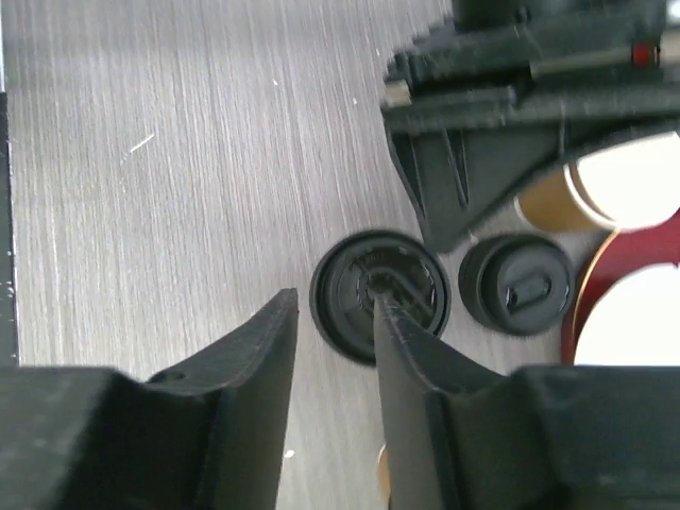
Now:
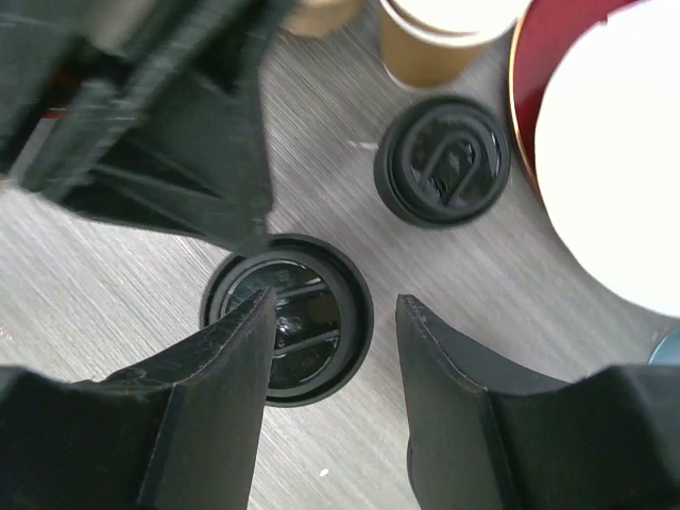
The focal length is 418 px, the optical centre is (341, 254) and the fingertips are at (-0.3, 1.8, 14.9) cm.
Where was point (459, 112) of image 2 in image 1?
[556, 257]
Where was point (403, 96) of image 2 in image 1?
[515, 221]
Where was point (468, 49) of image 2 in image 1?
[591, 222]
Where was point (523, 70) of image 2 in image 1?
[605, 260]
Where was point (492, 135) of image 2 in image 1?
[567, 287]
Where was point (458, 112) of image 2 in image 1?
[556, 257]
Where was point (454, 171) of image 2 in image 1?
[528, 293]
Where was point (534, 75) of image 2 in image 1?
[610, 268]
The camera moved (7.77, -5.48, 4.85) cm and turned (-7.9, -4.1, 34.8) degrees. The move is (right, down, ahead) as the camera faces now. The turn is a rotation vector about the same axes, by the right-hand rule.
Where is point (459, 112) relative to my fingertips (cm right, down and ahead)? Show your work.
Match in image 1: (556, 257)
Lens distortion: small
Without the rotation = (556, 257) rotated by (7.9, 4.1, -34.8) degrees = (543, 60)
Disparity in x = 543 - 459 = 84 px
Pixels from centre = 543 - 341 = 202 px
Depth = (focal length * move right - pixels from centre * move ahead) / disparity = (418 * 7.77 - 202 * 4.85) / 84 = (3247.86 - 979.7) / 84 = 2268.16 / 84 = 27.0 cm
Right of the camera = (x - centre x) * depth / focal length = (459 - 341) * 27.0 / 418 = 7.6 cm
Down from the camera = (y - centre y) * depth / focal length = (112 - 254) * 27.0 / 418 = -9.2 cm
From the fingertips = (right, down, depth) - fingertips = (7.6, -9.2, 27.0) - (-0.3, 1.8, 14.9) = (7.9, -11.0, 12.1) cm
Between the fingers? no
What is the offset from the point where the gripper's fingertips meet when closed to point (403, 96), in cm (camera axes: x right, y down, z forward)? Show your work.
Match in image 1: (515, 221)
Lens distortion: small
Without the rotation = (515, 221) rotated by (7.9, 4.1, -34.8) degrees = (485, 53)
Disparity in x = 485 - 403 = 82 px
Pixels from centre = 485 - 341 = 144 px
Depth = (focal length * move right - pixels from centre * move ahead) / disparity = (418 * 7.77 - 144 * 4.85) / 82 = (3247.86 - 698.4) / 82 = 2549.46 / 82 = 31.1 cm
Right of the camera = (x - centre x) * depth / focal length = (403 - 341) * 31.1 / 418 = 4.6 cm
Down from the camera = (y - centre y) * depth / focal length = (96 - 254) * 31.1 / 418 = -11.8 cm
From the fingertips = (right, down, depth) - fingertips = (4.6, -11.8, 31.1) - (-0.3, 1.8, 14.9) = (4.9, -13.6, 16.2) cm
Between the fingers? no
